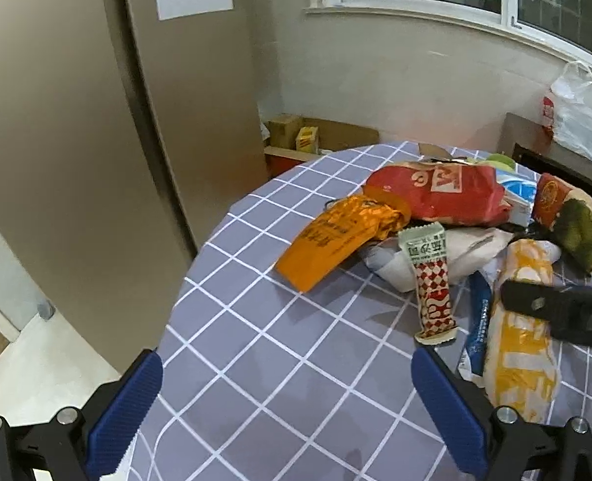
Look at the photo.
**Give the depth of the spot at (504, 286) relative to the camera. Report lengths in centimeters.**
It's 14.7 centimeters away.

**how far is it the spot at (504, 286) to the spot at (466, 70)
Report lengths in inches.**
Around 43.1 inches.

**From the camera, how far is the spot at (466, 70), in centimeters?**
That's 86.1 centimeters.

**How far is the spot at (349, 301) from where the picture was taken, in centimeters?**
Estimated at 20.3 centimeters.

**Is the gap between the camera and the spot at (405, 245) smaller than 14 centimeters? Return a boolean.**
False

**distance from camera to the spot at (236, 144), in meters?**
Its depth is about 0.998 meters.

